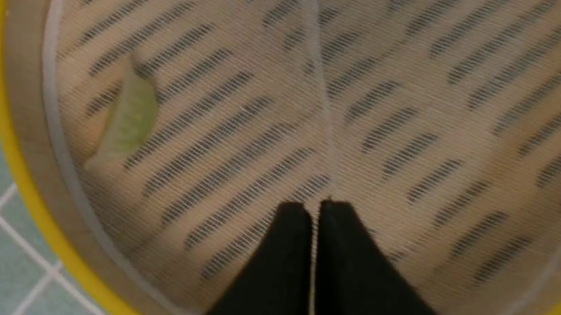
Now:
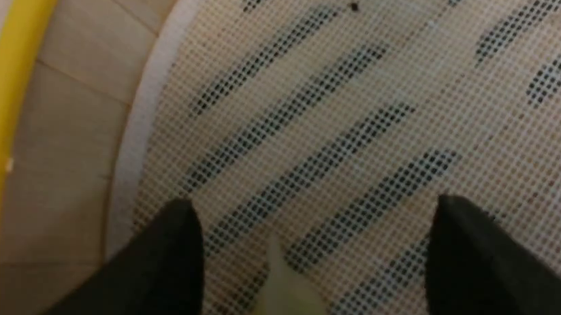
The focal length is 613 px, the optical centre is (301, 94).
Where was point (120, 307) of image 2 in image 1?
on the gripper
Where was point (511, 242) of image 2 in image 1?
on the gripper
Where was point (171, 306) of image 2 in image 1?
on the gripper
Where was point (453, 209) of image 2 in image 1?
on the gripper
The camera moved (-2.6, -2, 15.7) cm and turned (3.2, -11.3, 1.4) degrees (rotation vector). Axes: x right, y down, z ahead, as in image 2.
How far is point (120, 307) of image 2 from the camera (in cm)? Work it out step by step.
In image 1: it moves with the camera, so can't triangulate
Depth: about 8.0 cm
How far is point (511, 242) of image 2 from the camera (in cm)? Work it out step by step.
In image 1: it moves with the camera, so can't triangulate
Depth: about 9.7 cm
